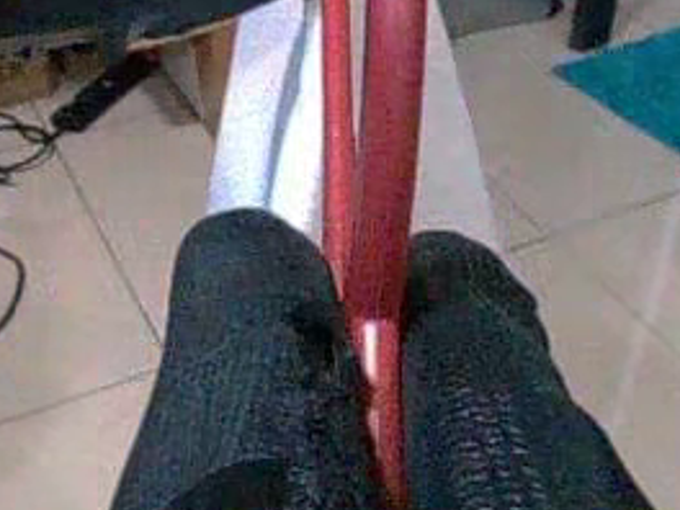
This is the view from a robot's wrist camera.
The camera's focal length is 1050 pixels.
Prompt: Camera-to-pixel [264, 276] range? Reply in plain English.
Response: Along the camera's viewing axis, pixel [264, 276] is 7.9 cm out.

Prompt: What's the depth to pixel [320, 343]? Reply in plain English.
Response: Pixel [320, 343] is at a depth of 7.3 cm.

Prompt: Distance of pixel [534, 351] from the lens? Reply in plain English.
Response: Seen from the camera, pixel [534, 351] lies at a depth of 7.9 cm.

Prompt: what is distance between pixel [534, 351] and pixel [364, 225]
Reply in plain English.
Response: The estimated distance from pixel [364, 225] to pixel [534, 351] is 1.6 cm.

